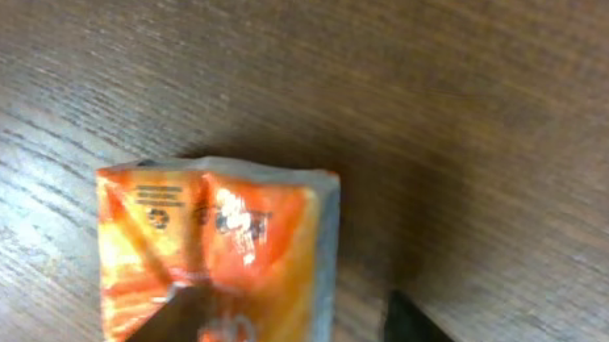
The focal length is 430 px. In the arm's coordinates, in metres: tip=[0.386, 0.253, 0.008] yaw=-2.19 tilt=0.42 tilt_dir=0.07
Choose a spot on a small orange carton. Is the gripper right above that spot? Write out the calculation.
Small orange carton: at (222, 234)
Spot straight below the gripper: (288, 310)
Error right in the picture ~ -0.011 m
Error up in the picture ~ 0.019 m
Picture right, in the arm's axes = (cos(yaw), sin(yaw)) = (cos(-2.19), sin(-2.19)) = (-0.580, -0.814)
Picture up, in the arm's axes = (-sin(yaw), cos(yaw)) = (0.814, -0.580)
Move = error right * picture right + error up * picture up = -0.011 * (-0.580, -0.814) + 0.019 * (0.814, -0.580) = (0.022, -0.002) m
Goal = tip + move = (0.386, 0.253) + (0.022, -0.002) = (0.408, 0.251) m
Distance to move = sqrt(0.022**2 + (-0.002)**2) = 0.022 m
Lined up (within 0.02 m)? 0.022 >= 0.02, so no
